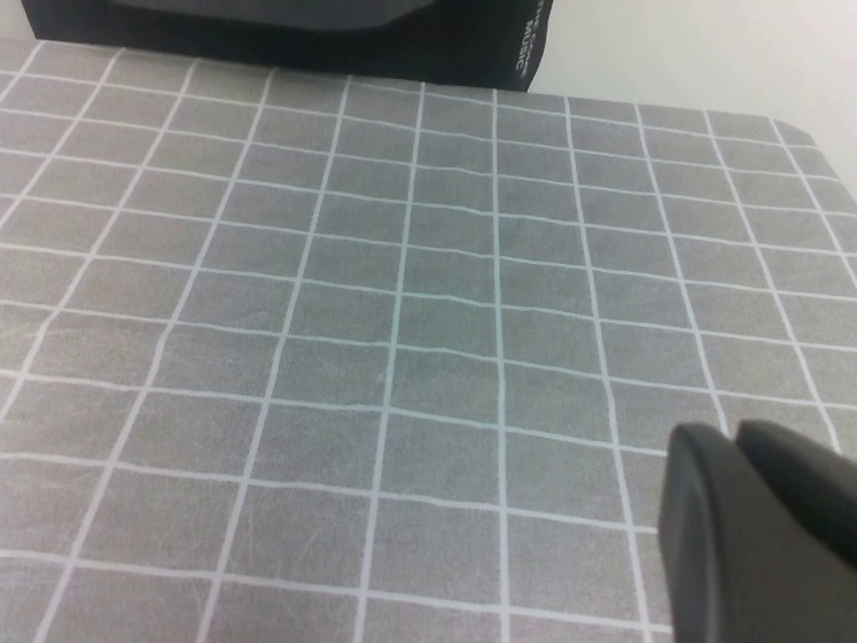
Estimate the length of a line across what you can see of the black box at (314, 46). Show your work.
Real size ≈ 35.8 cm
Edge pixels: (114, 46), (544, 46)
Size in the image = 544 - 114 = 430 px
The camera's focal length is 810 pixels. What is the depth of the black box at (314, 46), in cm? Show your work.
Distance = focal length * real size / size in the image = 810 * 35.8 / 430 = 67.4 cm
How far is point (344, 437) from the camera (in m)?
0.396
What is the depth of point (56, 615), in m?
0.314
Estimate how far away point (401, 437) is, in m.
0.400
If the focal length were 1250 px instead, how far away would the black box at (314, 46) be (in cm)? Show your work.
Distance = focal length * real size / size in the image = 1250 * 35.8 / 430 = 104.1 cm
